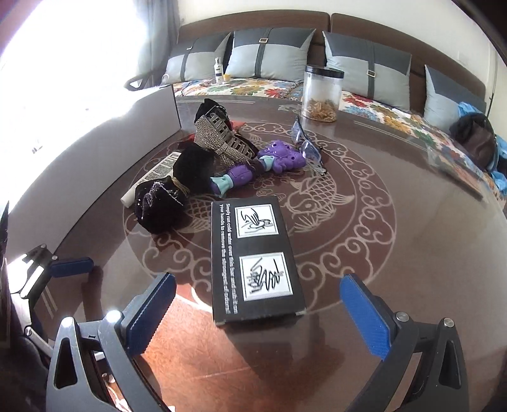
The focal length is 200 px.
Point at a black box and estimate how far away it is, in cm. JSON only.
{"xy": [254, 271], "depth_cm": 12.1}
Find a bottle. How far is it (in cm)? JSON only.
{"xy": [219, 69], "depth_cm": 86.6}
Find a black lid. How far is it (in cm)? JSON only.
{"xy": [328, 72], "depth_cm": 27.8}
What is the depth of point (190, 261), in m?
0.16
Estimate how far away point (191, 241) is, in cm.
17.6
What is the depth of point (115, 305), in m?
0.13
